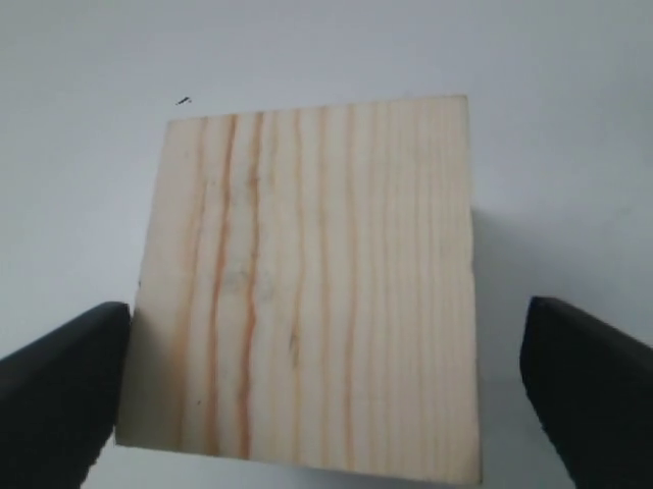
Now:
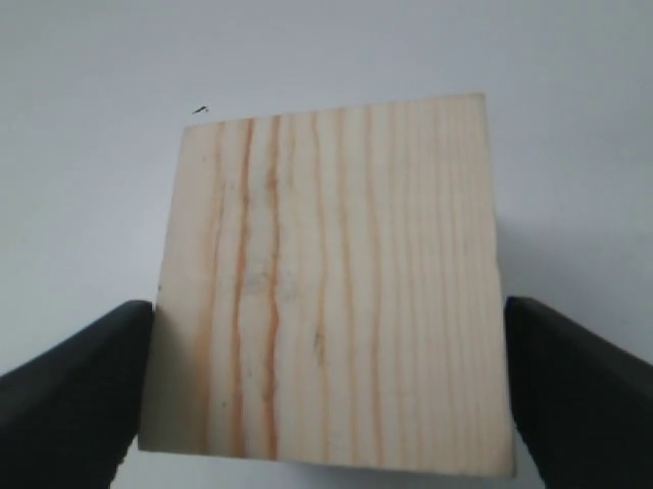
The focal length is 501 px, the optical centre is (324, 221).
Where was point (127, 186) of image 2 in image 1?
[118, 187]
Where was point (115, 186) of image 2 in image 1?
[107, 187]
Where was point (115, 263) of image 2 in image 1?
[111, 263]
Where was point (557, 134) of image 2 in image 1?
[541, 117]
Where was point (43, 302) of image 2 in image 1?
[41, 304]
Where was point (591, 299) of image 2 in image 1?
[578, 278]
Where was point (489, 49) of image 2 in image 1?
[471, 34]
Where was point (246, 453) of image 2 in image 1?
on the gripper
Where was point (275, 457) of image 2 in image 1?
on the gripper
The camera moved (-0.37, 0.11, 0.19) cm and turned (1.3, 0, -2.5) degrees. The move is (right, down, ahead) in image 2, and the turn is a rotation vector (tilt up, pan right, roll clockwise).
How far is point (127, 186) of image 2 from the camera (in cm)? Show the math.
Match in image 1: (118, 187)
Lens distortion: small
Corrected for the turn = (118, 187) rotated by (-1.3, 0, 2.5) degrees = (120, 189)
Parallax in x = 120 - 127 = -7 px, too small to triangulate
Depth by eye: about 23.2 cm
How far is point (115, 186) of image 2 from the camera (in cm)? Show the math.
Match in image 1: (107, 187)
Lens distortion: small
Corrected for the turn = (107, 187) rotated by (-1.3, 0, 2.5) degrees = (109, 189)
Parallax in x = 109 - 115 = -6 px, too small to triangulate
Depth by eye: about 23.3 cm
